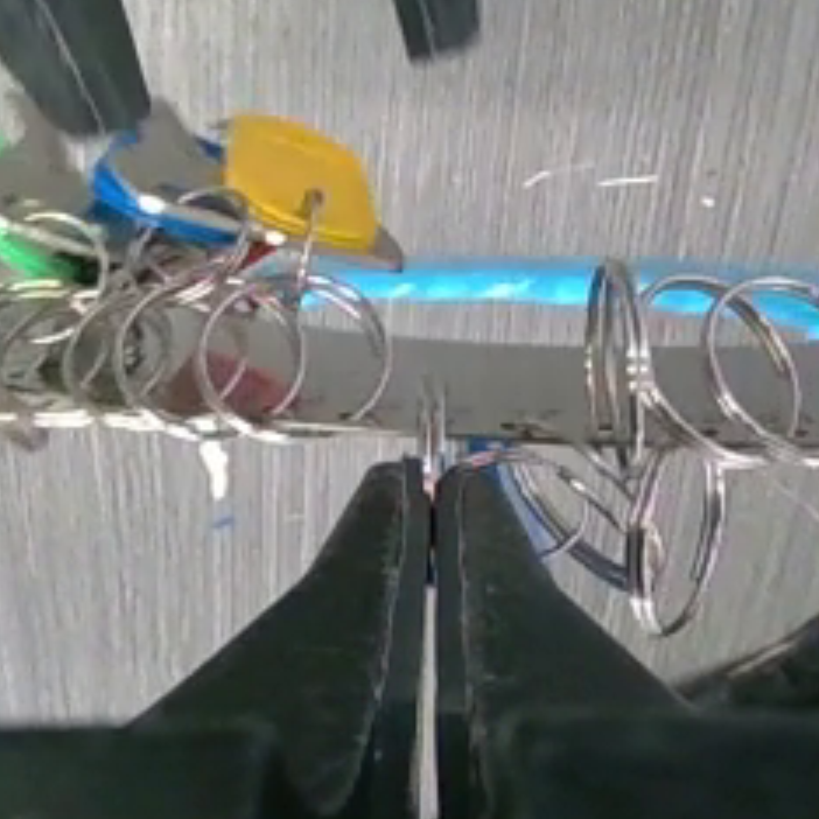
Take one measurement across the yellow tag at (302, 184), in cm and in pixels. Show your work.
True size ≈ 2.1 cm
Edge pixels: (226, 146), (376, 221)
Apparent size = √((376 − 226)² + (221 − 146)²) = 168 px
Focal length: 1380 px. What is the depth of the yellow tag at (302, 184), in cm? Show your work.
Depth = focal length × true size ÷ apparent size = 1380 × 2.1 ÷ 168 = 17.2 cm
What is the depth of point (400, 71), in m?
0.365
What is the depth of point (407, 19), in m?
0.109
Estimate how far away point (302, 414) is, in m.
0.154
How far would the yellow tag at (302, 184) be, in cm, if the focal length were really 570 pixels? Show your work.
Depth = focal length × true size ÷ apparent size = 570 × 2.1 ÷ 168 = 7.1 cm
